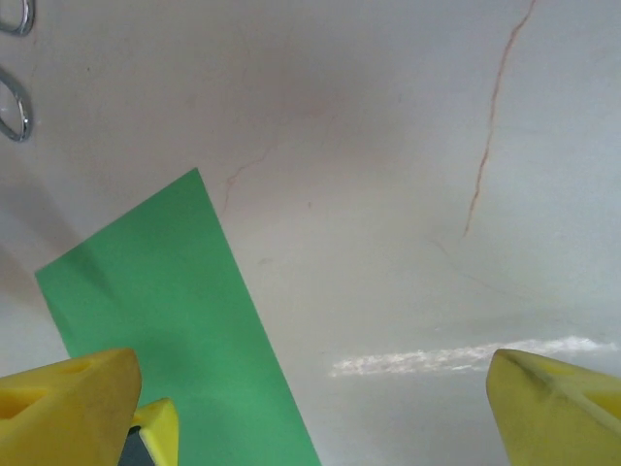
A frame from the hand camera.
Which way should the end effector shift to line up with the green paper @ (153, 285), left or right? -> Left
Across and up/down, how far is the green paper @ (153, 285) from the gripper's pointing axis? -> Left 9.2 centimetres, then down 5.3 centimetres
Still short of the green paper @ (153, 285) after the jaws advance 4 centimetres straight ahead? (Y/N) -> Y
